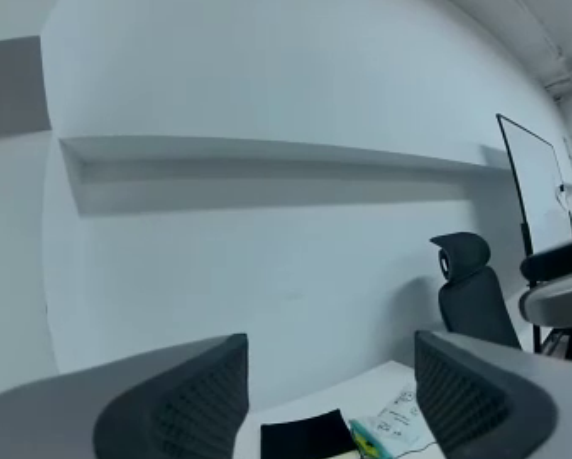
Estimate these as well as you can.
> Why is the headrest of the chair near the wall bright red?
The chair's headrest is actually black, not red.
> The point at (488, 297) — depth? Round it.
The distance between the camera and the point at (488, 297) comes out to 76 centimetres.
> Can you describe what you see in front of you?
I see a pale wall with a long recess above a white table holding a black item and a plastic packet, with an office chair and a whiteboard to the right.
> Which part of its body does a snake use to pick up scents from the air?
A snake uses its tongue to collect scents from the air.
> Range to the point at (165, 271)? Round it.
The depth at the point at (165, 271) is 67 centimetres.
> Pick the farther one: the point at (303, 439) or the point at (308, 82).
Measured from the camera, the farther of the point at (303, 439) and the point at (308, 82) is the point at (308, 82).
> Less than 400 centimetres between the lens and the point at (523, 88)? Answer yes or no.
yes
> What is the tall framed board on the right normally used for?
Writing and drawing with markers
